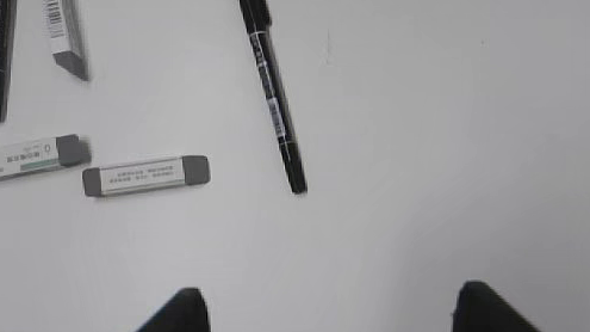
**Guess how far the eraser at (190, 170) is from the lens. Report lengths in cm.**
Roughly 31.4 centimeters.

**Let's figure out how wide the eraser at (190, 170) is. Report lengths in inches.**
Roughly 0.6 inches.

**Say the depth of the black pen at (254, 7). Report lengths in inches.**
Roughly 12.6 inches.

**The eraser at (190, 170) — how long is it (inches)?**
Roughly 2.5 inches.

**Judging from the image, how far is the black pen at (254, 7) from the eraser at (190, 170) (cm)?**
Roughly 9.5 centimeters.

